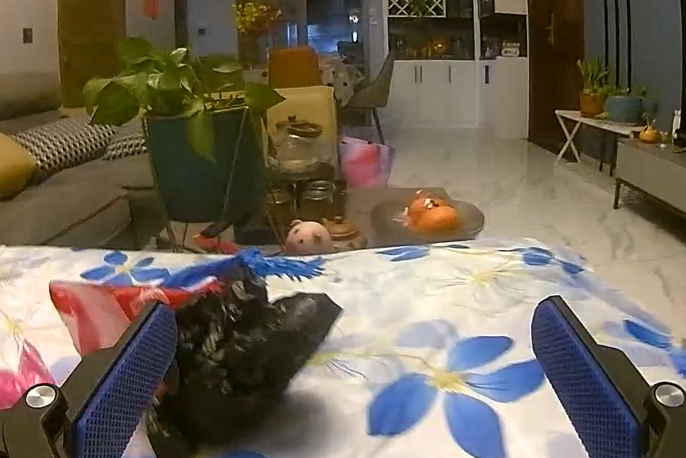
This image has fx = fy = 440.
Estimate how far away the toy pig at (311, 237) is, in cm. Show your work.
True span ≈ 7.1 cm
Opposite edges: (287, 236), (331, 239)
Span in the image = sqrt((331 - 287)^2 + (239 - 236)^2) = 44 px
Depth = focal length * true span / span in the image = 440 * 7.1 / 44 = 71.0 cm
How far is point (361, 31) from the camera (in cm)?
483.7
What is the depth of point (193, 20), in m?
4.775
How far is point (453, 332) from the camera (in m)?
0.266
